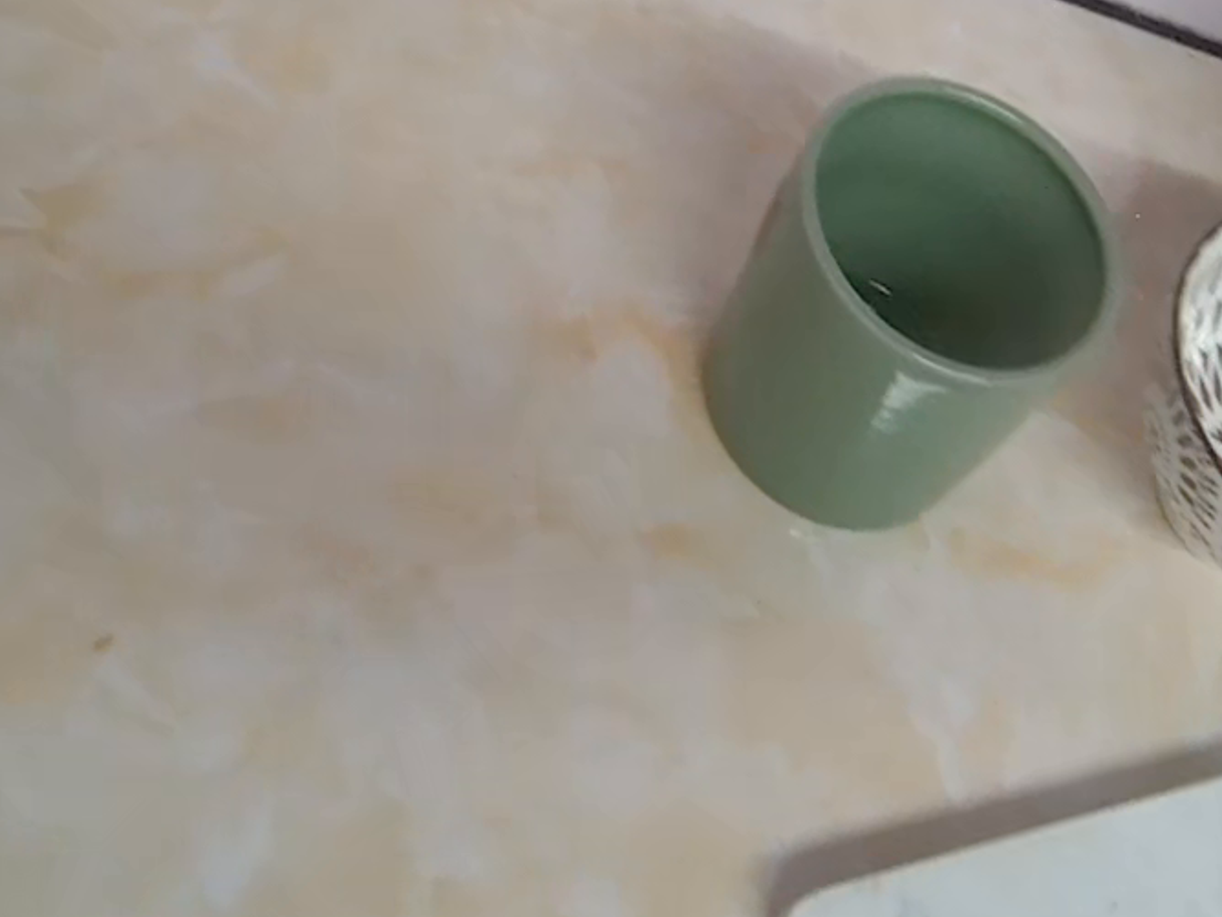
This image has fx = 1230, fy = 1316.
Give me the width of the glazed green ceramic cup at (926, 288), please. Report lengths in cm. Number only.
7.0
Along whichever side is longest, how long is the glazed green ceramic cup at (926, 288), in cm? Number only.
10.5
